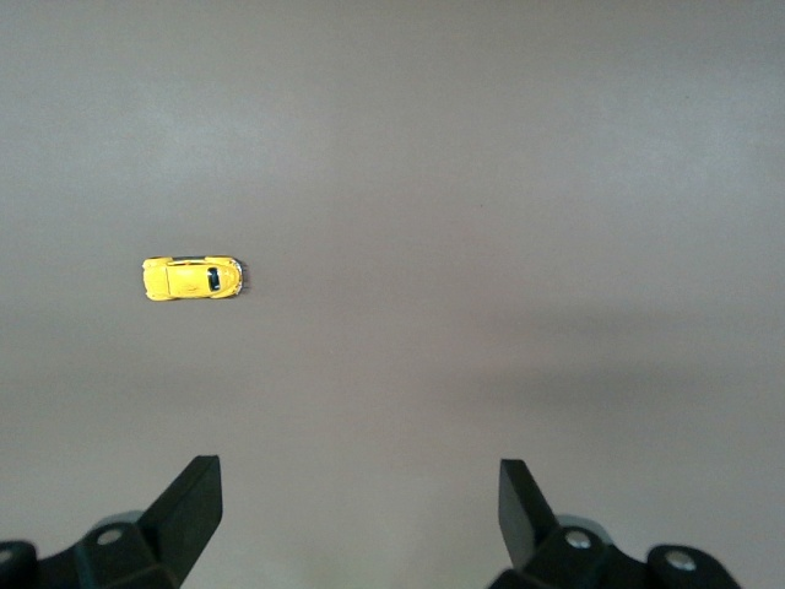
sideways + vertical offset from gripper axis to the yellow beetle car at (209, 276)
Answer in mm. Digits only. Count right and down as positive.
(-185, -41)
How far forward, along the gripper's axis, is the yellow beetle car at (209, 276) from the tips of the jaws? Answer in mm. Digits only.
350
